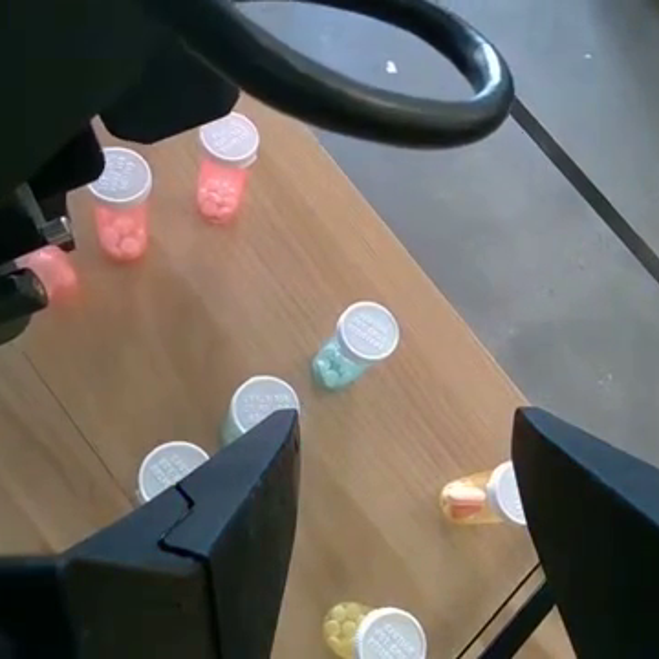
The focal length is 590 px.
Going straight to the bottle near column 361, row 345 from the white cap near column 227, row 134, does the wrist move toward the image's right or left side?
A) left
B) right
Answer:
B) right
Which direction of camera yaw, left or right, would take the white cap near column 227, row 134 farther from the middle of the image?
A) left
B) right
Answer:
B) right
